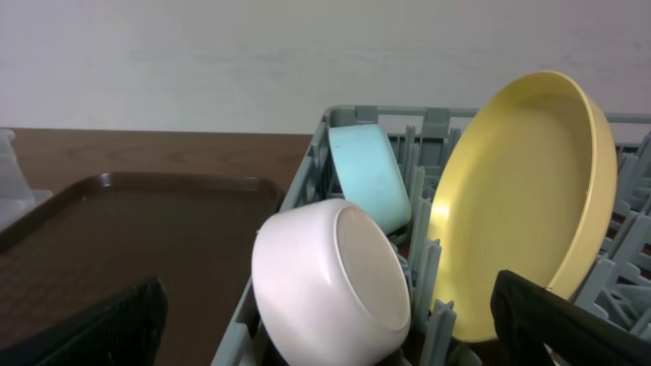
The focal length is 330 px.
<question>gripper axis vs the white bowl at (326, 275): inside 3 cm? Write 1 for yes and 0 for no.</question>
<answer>0</answer>
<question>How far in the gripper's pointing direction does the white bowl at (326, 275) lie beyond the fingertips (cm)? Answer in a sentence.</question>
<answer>Ignoring sideways offset, the white bowl at (326, 275) is ahead of the fingertips along the approach axis by 6.2 cm.</answer>
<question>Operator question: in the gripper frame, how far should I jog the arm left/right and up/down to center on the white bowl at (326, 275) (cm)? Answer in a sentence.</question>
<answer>The alignment correction needed for the white bowl at (326, 275) in gripper coordinates is 0.2 cm right and 4.3 cm down.</answer>
